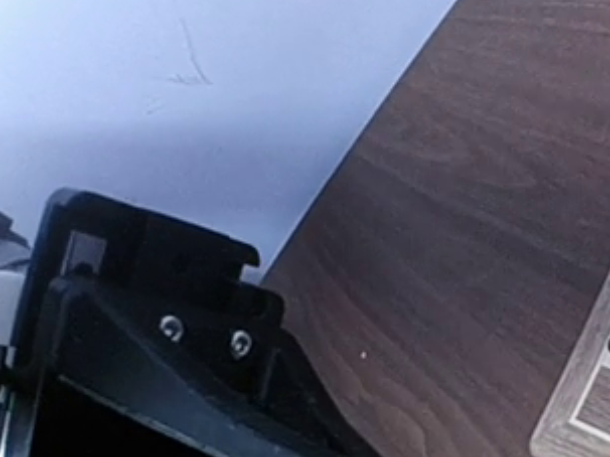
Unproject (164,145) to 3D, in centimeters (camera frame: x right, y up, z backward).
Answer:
(-14.1, 8.3, -67.1)

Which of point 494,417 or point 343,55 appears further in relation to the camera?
point 343,55

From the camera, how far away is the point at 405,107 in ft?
2.07

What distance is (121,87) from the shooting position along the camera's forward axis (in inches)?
25.08

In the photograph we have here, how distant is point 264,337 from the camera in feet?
0.55

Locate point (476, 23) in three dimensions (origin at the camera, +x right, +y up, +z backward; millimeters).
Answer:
(155, 195, -608)

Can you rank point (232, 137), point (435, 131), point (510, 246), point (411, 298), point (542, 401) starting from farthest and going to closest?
1. point (232, 137)
2. point (435, 131)
3. point (411, 298)
4. point (510, 246)
5. point (542, 401)

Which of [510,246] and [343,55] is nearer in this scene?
[510,246]

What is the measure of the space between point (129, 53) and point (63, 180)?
137 mm

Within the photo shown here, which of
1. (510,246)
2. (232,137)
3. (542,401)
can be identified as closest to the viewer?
(542,401)

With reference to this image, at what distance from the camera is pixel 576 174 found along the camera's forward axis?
42.1 cm

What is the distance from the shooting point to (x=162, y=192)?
68.5 centimetres

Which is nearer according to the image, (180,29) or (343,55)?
(180,29)

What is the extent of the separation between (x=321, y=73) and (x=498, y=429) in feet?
1.44

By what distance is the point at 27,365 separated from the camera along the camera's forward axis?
5.91 inches

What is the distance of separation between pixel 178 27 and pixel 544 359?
459 millimetres

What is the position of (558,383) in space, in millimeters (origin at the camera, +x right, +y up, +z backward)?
(130, -79, -328)

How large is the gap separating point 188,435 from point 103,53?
56.5cm

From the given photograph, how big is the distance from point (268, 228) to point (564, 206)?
38.1cm

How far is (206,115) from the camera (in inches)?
26.58

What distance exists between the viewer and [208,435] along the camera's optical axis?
12.0cm

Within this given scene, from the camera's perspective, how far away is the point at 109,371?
0.13 m

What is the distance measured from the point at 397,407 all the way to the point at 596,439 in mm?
175
